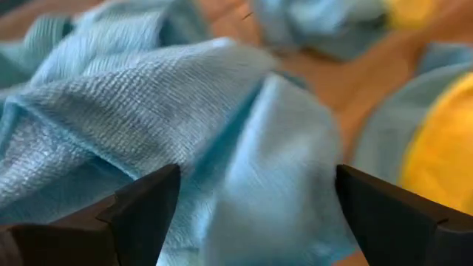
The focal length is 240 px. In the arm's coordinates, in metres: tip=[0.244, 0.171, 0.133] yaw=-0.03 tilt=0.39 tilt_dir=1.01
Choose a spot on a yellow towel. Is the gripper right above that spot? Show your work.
Yellow towel: pixel (437, 169)
Going straight down, the gripper lands at: (259, 176)
Error right in the picture ≈ 0.230 m
Error up in the picture ≈ -0.021 m, after correcting for the viewing angle (in raw pixels, the point is above the landing spot)
Picture right, in the arm's axes = (cos(yaw), sin(yaw)) = (cos(-0.03), sin(-0.03)) = (1.000, -0.030)
Picture up, in the arm's axes = (-sin(yaw), cos(yaw)) = (0.030, 1.000)
Move = error right * picture right + error up * picture up = 0.230 * (1.000, -0.030) + (-0.021) * (0.030, 1.000) = (0.229, -0.028) m
New position = tip + move = (0.244, 0.171) + (0.229, -0.028) = (0.473, 0.143) m
Distance to move = sqrt(0.229^2 + (-0.028)^2) = 0.231 m
Lined up (within 0.02 m)? 0.231 >= 0.02, so no
